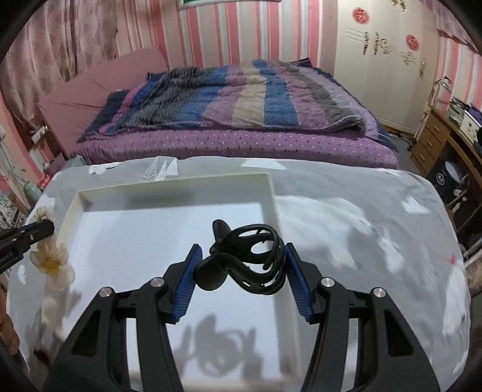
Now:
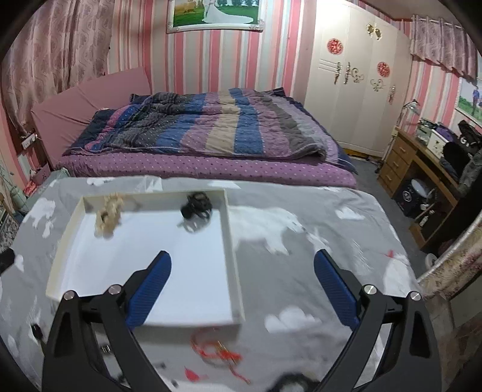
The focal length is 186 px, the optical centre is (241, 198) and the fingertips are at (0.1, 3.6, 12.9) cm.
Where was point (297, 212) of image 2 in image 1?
[362, 203]
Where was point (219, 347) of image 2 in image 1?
out of view
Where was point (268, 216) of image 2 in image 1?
[327, 210]
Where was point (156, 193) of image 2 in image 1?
[170, 180]
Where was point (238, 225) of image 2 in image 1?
[289, 225]
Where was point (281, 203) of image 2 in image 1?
[340, 191]
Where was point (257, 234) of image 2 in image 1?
[315, 238]
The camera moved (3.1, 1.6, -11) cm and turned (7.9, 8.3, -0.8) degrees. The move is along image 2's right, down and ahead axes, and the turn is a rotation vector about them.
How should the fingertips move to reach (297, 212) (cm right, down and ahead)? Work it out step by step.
In image 1: (362, 203)
Lens distortion: too large to triangulate
Depth by eye ≈ 36.4 cm
Right of the camera ≈ 11.5 cm
Down from the camera ≈ 2.8 cm
Offset = (right, down, depth) − fingertips = (11.5, 2.8, 36.4) − (0.1, 3.6, 12.9) = (11.4, -0.8, 23.5) cm
Would closing now pinch that exact spot? no
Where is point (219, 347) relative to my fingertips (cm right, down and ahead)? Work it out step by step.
In image 1: out of view, so can't triangulate
Depth by eye ≈ 18.1 cm
Right of the camera ≈ -2.8 cm
Down from the camera ≈ 19.1 cm
Offset = (right, down, depth) − fingertips = (-2.8, 19.1, 18.1) − (0.1, 3.6, 12.9) = (-2.9, 15.5, 5.2) cm
Would closing now pinch that exact spot? no
